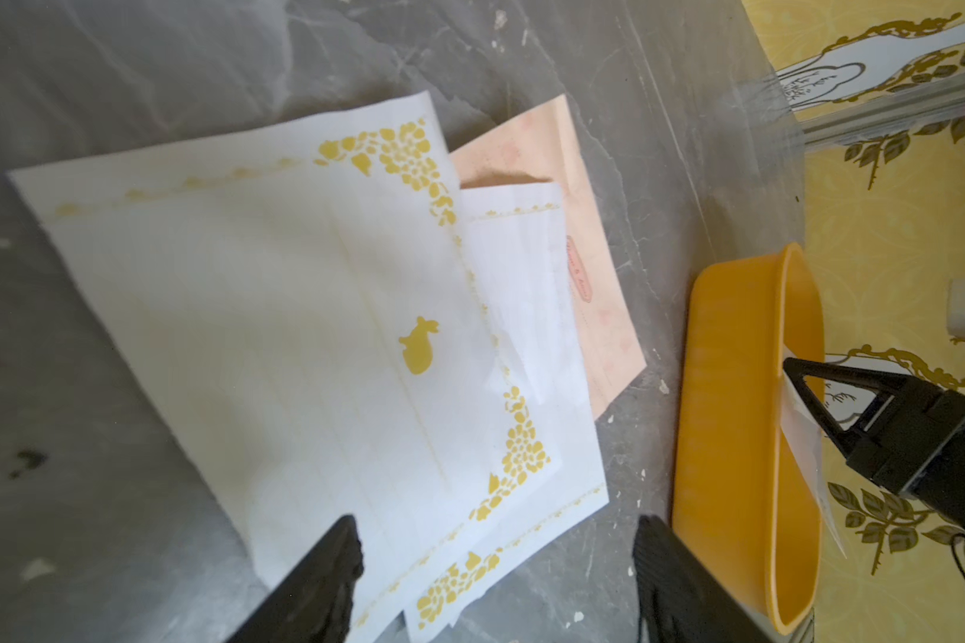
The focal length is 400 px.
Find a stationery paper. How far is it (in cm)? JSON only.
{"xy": [263, 254], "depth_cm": 11.0}
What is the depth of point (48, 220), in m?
0.083
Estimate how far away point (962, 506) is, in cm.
20.3
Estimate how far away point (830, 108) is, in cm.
64.1
